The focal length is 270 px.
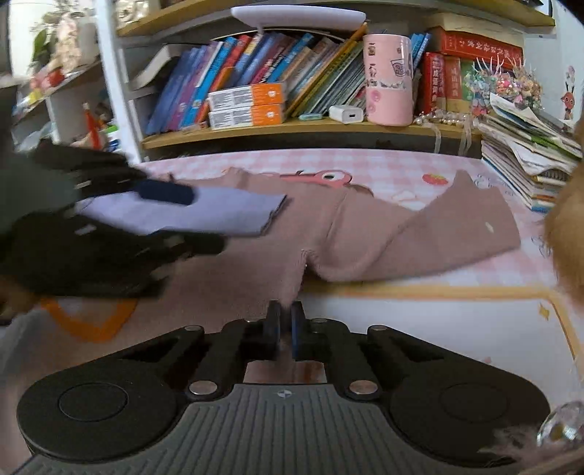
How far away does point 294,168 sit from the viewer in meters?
0.39

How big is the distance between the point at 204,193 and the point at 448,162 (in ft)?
1.21

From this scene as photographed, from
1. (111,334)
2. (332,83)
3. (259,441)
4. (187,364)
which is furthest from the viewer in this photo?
(332,83)

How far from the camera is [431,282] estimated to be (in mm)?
180

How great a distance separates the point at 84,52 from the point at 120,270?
67.0 centimetres

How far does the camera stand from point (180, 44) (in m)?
0.46

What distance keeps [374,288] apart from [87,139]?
0.87 m

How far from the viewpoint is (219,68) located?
476 mm

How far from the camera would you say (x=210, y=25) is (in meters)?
0.49

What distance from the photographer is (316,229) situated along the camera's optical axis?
21.4 cm

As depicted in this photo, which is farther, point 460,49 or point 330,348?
point 460,49

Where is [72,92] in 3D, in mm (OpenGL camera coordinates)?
(-738, 528, -632)

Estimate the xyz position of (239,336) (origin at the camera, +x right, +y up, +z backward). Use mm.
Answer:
(-14, -30, -83)

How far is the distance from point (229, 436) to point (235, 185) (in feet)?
1.00

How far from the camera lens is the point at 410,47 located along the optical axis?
13.09 inches

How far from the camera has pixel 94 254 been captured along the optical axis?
107 millimetres

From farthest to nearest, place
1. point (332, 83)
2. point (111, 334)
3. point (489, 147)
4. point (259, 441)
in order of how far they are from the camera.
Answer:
point (332, 83)
point (489, 147)
point (111, 334)
point (259, 441)

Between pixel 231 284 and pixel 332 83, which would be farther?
pixel 332 83

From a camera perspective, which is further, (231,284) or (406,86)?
(406,86)

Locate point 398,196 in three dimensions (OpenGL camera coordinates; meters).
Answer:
(0.134, 0.053, -0.290)

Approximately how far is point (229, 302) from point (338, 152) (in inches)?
13.66

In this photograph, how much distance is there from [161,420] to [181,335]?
0.129 ft

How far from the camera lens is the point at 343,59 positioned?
16.64 inches
